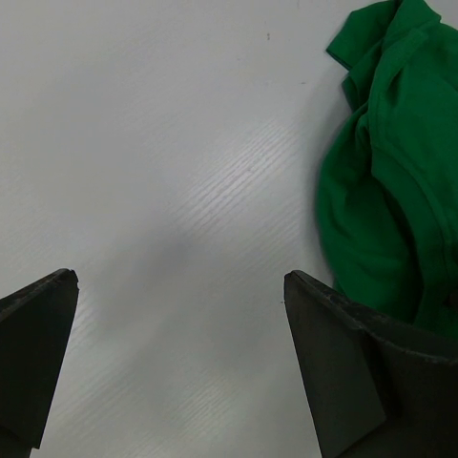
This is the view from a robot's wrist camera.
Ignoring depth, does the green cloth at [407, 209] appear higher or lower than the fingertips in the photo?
In the photo, the green cloth at [407, 209] appears higher than the fingertips.

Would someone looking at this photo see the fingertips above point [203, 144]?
No.

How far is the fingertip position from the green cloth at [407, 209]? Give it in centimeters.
It's 21.1 centimeters.

